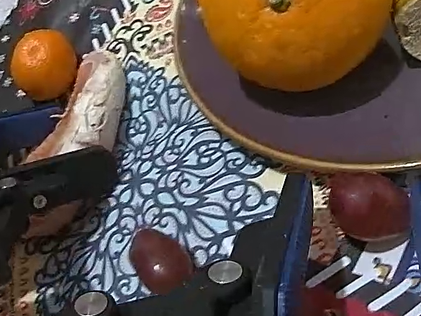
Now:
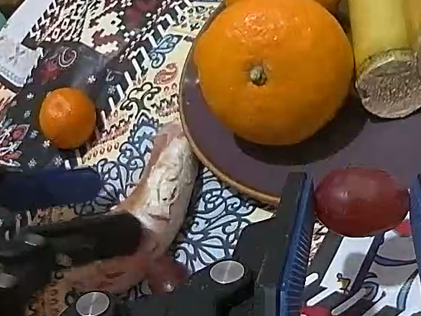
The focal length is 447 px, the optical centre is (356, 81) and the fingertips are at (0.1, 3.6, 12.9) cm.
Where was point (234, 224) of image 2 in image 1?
[239, 188]
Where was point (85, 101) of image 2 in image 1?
[64, 44]
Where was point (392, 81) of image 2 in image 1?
out of view
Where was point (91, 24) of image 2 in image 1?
out of view
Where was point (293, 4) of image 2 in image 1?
out of view
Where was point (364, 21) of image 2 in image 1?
out of view
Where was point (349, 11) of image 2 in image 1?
out of view
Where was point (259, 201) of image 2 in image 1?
[270, 159]
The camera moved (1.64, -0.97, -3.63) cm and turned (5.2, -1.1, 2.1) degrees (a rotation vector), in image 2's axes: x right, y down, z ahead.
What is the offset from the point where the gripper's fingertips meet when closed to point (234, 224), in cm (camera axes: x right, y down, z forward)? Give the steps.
In image 1: (239, 188)
Lens distortion: too large to triangulate
Estimated depth ≈ 18.1 cm
Right of the camera ≈ -5.3 cm
Down from the camera ≈ 6.2 cm
Offset = (right, down, depth) − fingertips = (-5.3, 6.2, 18.1) − (0.1, 3.6, 12.9) = (-5.4, 2.6, 5.2) cm
Between the fingers? no
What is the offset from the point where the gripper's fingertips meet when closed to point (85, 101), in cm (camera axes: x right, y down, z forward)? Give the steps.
In image 1: (64, 44)
Lens distortion: too large to triangulate
Estimated depth ≈ 23.2 cm
Right of the camera ≈ -16.3 cm
Down from the camera ≈ 1.2 cm
Offset = (right, down, depth) − fingertips = (-16.3, 1.2, 23.2) − (0.1, 3.6, 12.9) = (-16.4, -2.4, 10.3) cm
Between the fingers? no
